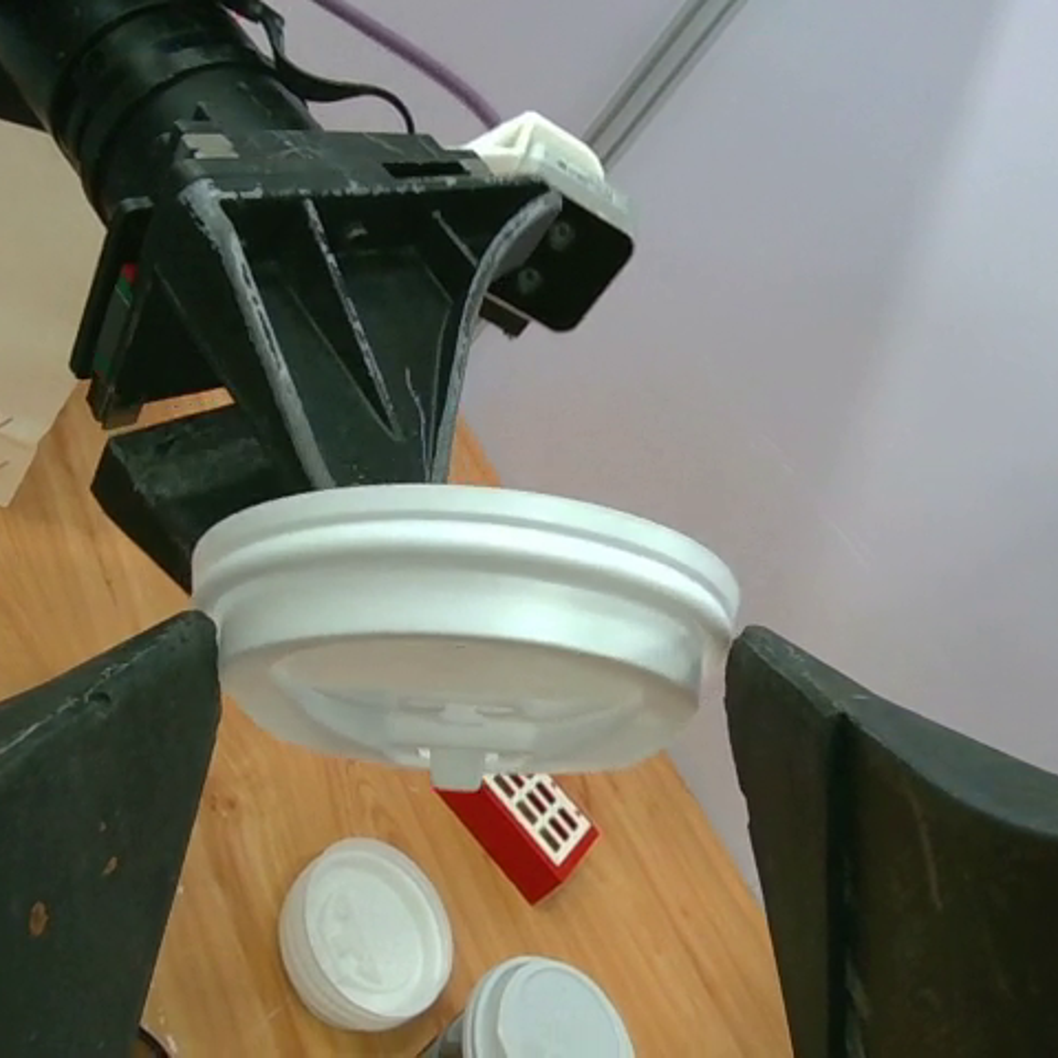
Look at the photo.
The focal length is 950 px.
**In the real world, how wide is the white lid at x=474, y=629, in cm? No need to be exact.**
Best guess: 7 centimeters.

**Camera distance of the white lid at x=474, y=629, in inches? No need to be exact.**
That's 5 inches.

